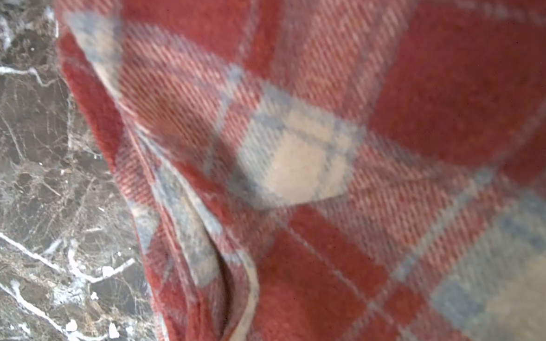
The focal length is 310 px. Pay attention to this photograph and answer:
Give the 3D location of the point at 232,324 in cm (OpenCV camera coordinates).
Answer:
(-1.5, 5.3, 11.0)

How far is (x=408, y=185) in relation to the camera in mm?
108

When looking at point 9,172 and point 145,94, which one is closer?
point 145,94

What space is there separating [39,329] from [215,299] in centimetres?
19.5

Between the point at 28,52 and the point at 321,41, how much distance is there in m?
0.19

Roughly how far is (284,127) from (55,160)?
0.547ft

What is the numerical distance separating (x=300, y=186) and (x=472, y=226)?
50 millimetres

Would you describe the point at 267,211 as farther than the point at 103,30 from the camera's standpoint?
Yes

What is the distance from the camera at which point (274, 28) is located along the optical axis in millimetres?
93

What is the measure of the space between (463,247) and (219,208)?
0.07 m

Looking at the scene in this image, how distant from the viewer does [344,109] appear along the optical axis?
4.11 inches

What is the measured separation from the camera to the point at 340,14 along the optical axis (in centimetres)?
9.5

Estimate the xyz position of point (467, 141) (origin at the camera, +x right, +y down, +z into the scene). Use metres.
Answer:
(0.053, -0.007, 0.100)

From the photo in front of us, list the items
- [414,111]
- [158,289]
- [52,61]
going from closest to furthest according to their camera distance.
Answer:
[414,111] < [158,289] < [52,61]

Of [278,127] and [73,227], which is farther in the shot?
[73,227]

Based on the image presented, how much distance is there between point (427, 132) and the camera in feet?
0.33

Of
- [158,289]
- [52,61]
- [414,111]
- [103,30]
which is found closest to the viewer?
[103,30]

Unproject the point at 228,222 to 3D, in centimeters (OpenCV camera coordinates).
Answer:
(-1.6, 1.7, 10.6)

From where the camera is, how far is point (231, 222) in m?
0.11

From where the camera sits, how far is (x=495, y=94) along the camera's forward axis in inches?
3.70

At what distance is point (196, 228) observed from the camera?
10.7cm

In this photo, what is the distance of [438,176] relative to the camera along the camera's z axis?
0.343 feet

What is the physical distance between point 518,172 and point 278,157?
0.06 meters
